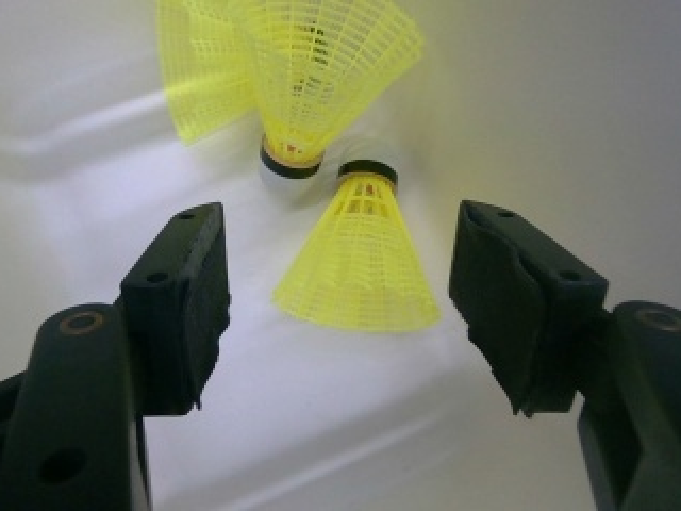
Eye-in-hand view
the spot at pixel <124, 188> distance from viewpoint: 0.200 m
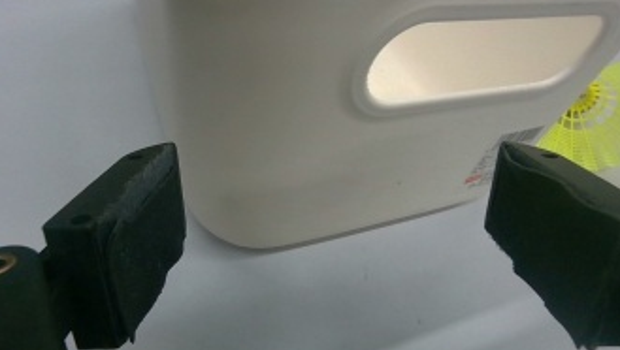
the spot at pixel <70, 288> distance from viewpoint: 0.070 m
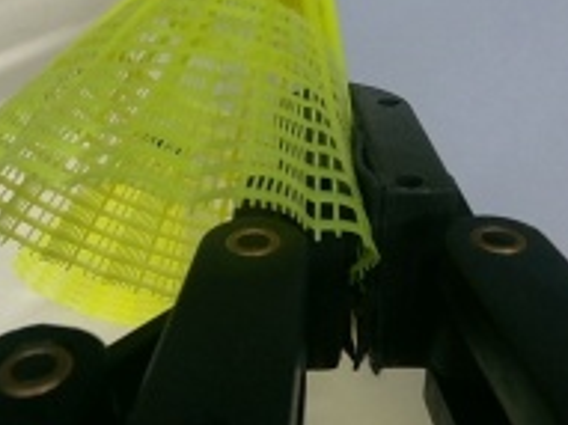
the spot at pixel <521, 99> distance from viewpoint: 0.298 m
